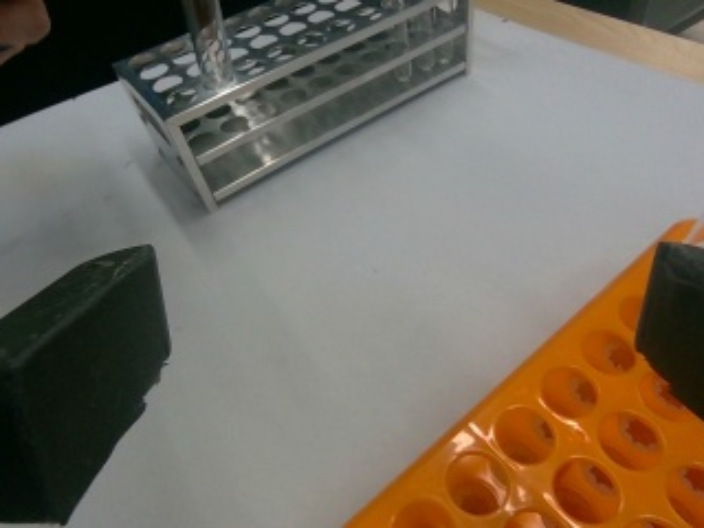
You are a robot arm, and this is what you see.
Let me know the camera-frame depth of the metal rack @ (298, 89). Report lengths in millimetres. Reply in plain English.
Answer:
The metal rack @ (298, 89) is at a depth of 321 mm.
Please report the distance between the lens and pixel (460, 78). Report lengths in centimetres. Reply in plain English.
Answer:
Relative to the camera, pixel (460, 78) sits at a depth of 39.2 cm.
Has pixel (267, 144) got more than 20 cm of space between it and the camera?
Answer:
yes
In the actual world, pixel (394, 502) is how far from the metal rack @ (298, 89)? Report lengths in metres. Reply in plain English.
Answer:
The straight-line distance between pixel (394, 502) and the metal rack @ (298, 89) is 0.264 m.
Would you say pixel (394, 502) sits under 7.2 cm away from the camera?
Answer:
no
